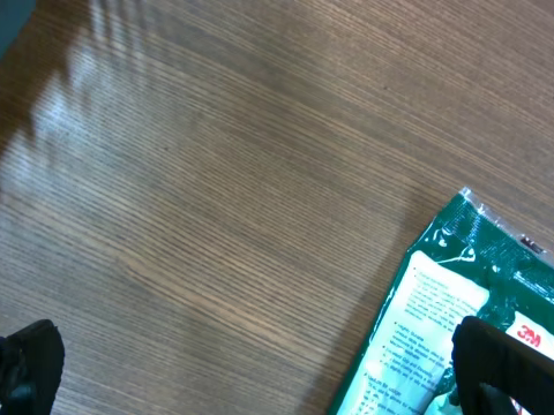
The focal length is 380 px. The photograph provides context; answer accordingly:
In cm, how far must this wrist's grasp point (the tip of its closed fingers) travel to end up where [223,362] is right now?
12.8

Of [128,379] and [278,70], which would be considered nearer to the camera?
[128,379]

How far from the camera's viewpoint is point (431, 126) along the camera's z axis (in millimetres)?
243

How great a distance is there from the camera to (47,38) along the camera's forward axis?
201 mm

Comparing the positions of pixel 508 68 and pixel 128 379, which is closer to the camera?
pixel 128 379

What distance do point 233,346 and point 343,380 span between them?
0.069 meters

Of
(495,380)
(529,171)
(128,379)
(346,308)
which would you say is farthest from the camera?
(529,171)

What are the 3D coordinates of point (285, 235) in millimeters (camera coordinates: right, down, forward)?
(5, 17, 220)

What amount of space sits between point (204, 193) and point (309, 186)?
6.2 cm

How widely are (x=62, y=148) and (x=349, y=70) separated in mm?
174

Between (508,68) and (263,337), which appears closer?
(263,337)

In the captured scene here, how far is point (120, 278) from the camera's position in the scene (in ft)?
0.659

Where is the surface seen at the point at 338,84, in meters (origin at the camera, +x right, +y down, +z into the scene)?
(0.038, -0.076, 0.233)

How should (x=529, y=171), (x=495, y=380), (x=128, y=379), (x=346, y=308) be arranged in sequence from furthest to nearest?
1. (x=529, y=171)
2. (x=346, y=308)
3. (x=128, y=379)
4. (x=495, y=380)

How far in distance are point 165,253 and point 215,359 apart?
0.066 meters

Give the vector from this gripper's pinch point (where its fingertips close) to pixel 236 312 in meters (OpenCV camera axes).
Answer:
(-0.018, 0.026, 0.117)

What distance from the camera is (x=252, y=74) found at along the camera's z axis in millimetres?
223

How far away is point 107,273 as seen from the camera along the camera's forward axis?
0.200m

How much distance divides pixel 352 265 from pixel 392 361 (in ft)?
0.196

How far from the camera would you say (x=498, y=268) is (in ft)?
0.780

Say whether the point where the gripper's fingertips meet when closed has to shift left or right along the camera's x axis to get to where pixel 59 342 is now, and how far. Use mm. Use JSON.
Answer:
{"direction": "left", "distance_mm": 49}

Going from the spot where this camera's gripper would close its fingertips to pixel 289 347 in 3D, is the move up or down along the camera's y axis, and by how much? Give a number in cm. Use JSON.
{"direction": "down", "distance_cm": 4.7}

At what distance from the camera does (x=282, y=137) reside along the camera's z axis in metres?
0.224

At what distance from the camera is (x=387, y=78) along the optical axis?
24.0cm

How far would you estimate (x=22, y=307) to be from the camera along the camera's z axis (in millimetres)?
190

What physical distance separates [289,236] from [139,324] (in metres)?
0.097

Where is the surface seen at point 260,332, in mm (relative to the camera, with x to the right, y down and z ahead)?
(-10, 72, 214)
